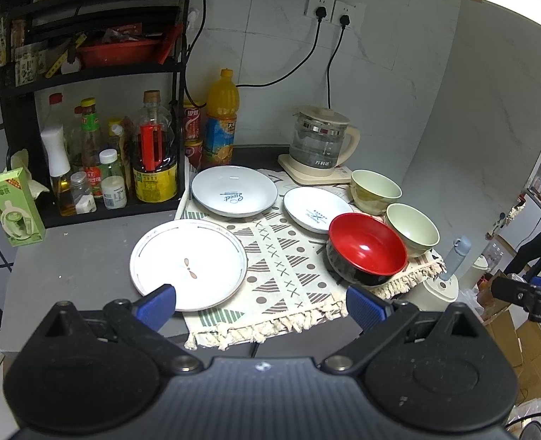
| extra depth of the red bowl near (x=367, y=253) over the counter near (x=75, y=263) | 14.0 cm |
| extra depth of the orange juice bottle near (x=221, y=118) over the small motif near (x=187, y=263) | 15.5 cm |
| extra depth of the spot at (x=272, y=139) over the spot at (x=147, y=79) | 29.0 cm |
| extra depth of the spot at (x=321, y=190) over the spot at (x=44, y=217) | 25.1 cm |
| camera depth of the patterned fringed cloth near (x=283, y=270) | 49.2 cm |
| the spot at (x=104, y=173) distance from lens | 47.9 cm |
